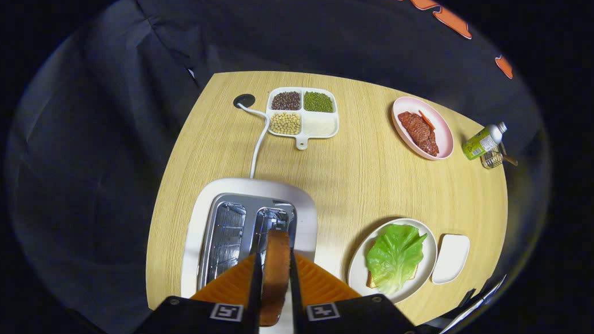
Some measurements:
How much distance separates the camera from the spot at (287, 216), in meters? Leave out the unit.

0.169

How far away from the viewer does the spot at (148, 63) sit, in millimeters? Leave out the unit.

414

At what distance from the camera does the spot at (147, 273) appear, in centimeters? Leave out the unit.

24.6

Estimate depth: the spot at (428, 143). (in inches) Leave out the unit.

14.5

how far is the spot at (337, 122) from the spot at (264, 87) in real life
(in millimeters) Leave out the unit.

236

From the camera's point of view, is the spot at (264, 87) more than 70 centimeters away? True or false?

false

